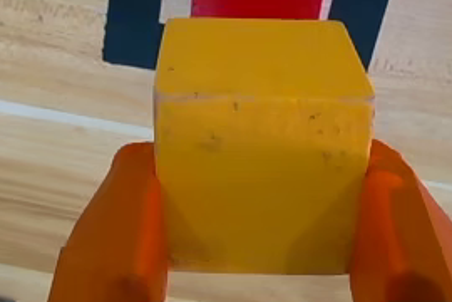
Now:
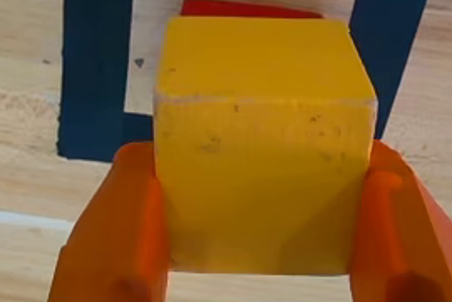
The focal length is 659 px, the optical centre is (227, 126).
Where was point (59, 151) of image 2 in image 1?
[103, 57]
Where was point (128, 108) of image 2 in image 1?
[162, 19]
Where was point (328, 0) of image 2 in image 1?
out of view
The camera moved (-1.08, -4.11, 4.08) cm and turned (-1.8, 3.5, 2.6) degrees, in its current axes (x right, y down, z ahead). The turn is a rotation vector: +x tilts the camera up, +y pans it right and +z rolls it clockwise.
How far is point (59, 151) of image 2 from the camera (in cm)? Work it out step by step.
Match in image 1: (103, 57)
Lens distortion: small
With the camera's turn undone = (103, 57) rotated by (1.8, -3.5, -2.6) degrees = (57, 42)
Shift in y = 42 - 151 = -109 px
Pixels from centre = 42 - 126 = -84 px
Depth = (focal length × move down - pixels from centre × move ahead) / shift = (659 × (-4.11) - (-84) × 4.08) / (-109) = (-2708.49 - (-342.72)) / (-109) = -2365.77 / (-109) = 21.7 cm
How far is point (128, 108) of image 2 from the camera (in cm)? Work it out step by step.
Match in image 1: (162, 19)
Lens distortion: small
With the camera's turn undone = (162, 19) rotated by (1.8, -3.5, -2.6) degrees = (115, 1)
Shift in y = 1 - 108 = -107 px
Pixels from centre = 1 - 126 = -125 px
Depth = (focal length × move down - pixels from centre × move ahead) / shift = (659 × (-4.11) - (-125) × 4.08) / (-107) = (-2708.49 - (-510)) / (-107) = -2198.49 / (-107) = 20.5 cm
